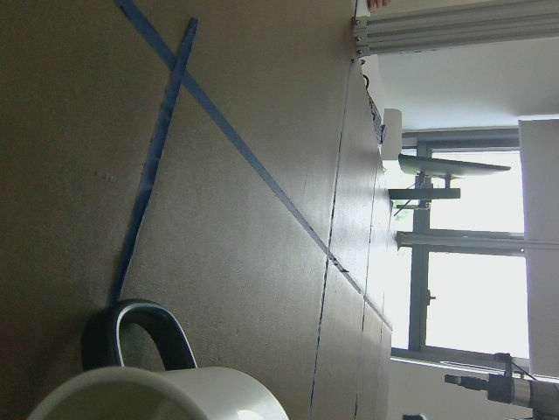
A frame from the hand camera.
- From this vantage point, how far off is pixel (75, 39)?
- 17.3 centimetres
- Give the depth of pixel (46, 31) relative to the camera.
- 16.0 centimetres
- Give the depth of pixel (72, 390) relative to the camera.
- 16.1 centimetres
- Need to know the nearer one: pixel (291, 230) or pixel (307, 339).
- pixel (291, 230)
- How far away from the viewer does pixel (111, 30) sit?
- 19.2 centimetres
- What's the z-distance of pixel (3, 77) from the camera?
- 14.5 centimetres
